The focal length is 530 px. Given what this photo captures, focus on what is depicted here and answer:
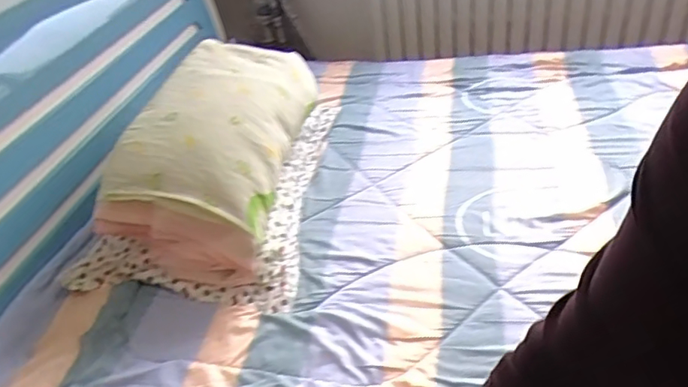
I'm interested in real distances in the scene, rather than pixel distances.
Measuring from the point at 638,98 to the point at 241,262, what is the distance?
1.182 m

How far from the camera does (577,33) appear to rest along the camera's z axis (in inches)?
74.64

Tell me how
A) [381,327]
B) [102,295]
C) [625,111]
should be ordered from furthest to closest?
[625,111] → [102,295] → [381,327]

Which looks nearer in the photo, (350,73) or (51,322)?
(51,322)

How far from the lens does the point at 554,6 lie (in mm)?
1846

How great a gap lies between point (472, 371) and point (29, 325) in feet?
2.811

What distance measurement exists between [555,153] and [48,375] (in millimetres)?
1224

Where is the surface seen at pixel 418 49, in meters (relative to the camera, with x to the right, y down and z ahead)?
(0.281, -0.544, 1.998)

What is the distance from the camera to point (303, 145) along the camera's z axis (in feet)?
4.737

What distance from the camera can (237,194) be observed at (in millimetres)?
1079

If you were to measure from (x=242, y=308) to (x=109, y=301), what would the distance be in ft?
0.959

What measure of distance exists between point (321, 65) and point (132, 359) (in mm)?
1211

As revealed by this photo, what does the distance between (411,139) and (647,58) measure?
0.831m

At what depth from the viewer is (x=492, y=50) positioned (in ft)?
6.226

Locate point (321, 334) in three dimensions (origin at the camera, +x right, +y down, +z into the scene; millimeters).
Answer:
(-42, 260, 983)

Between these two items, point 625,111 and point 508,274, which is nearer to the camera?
point 508,274

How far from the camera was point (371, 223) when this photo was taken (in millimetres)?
1220

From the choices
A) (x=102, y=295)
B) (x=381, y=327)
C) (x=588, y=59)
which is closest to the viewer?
(x=381, y=327)

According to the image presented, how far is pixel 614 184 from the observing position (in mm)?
1189

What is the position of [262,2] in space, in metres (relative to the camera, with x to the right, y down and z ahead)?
(-0.312, -0.733, 2.038)

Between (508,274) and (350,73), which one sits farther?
(350,73)

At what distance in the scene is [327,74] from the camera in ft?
5.973

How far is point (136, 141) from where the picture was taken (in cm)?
111.1
